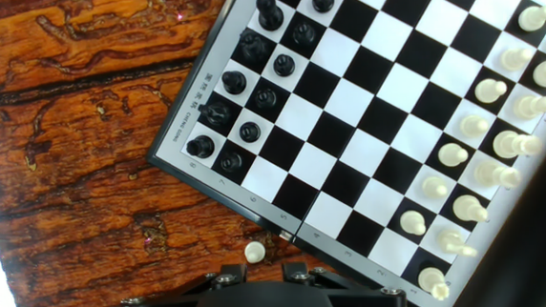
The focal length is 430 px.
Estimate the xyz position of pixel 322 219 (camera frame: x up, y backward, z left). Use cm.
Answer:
(-4.2, -27.2, -3.1)

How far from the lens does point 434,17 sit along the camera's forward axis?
262 millimetres

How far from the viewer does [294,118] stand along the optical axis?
0.891 feet

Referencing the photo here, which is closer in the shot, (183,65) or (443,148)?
(443,148)

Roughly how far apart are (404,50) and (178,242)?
19.4 centimetres

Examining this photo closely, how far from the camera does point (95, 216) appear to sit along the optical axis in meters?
0.30

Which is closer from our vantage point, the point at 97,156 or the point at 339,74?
the point at 339,74

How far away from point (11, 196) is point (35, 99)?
0.07 metres

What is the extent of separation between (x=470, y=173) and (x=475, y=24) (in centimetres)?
8.8

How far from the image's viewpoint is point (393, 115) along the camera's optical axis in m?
0.27

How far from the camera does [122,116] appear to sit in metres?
0.30

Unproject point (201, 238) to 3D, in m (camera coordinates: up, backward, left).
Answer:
(-0.059, -0.296, 0.049)

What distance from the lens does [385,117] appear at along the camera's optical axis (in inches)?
10.48

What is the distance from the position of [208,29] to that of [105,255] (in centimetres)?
17.3

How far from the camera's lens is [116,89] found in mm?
298

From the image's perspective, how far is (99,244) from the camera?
303mm

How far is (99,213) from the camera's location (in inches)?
11.88

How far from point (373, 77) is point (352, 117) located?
0.03 meters

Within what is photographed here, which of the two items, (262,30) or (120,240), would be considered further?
(120,240)

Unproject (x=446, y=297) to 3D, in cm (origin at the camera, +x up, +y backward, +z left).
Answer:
(-8.9, -26.7, -10.6)

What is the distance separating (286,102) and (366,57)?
0.181 feet
